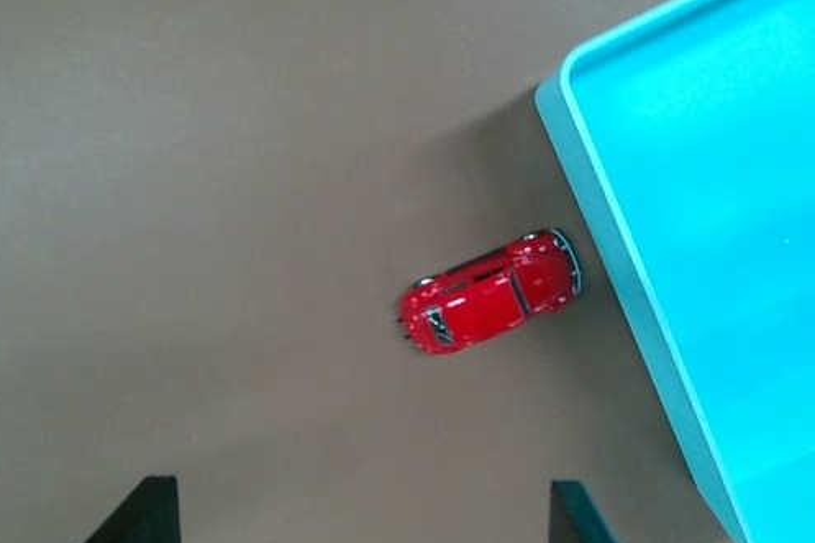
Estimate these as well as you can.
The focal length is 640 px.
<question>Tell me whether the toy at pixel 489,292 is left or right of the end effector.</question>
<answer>From what I can see, right.</answer>
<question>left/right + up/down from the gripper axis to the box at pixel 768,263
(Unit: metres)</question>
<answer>You'd move 0.239 metres to the right and 0.032 metres up.</answer>
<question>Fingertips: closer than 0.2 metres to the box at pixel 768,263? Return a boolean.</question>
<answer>False</answer>
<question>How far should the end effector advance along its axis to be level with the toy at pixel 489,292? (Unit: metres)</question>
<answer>Estimated 0.203 metres.</answer>
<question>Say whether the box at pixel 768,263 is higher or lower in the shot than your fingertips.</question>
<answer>In the shot, the box at pixel 768,263 appears higher than the fingertips.</answer>
